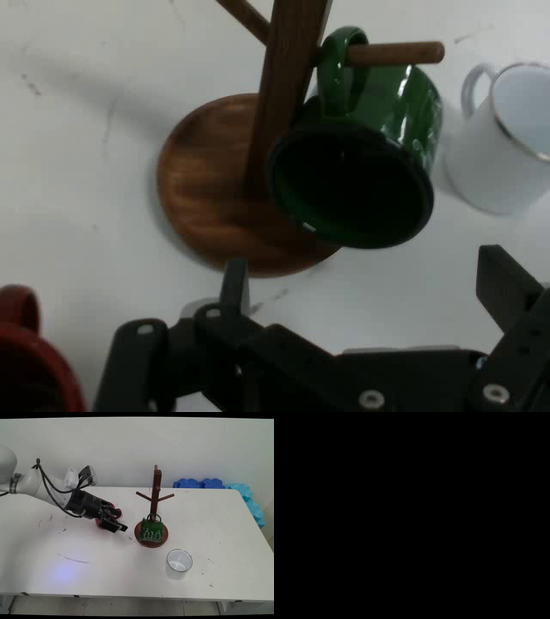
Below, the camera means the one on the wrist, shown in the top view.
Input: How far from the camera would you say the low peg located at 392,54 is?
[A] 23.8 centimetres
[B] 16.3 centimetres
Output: A
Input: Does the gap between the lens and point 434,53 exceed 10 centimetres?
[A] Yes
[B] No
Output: A
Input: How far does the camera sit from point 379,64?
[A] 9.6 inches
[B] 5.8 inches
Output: A
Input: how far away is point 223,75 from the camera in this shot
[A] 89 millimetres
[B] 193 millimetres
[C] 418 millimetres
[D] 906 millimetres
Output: C
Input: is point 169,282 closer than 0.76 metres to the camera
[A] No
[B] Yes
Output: B
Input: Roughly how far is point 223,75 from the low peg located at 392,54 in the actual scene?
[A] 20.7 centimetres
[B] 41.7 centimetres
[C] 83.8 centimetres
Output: A
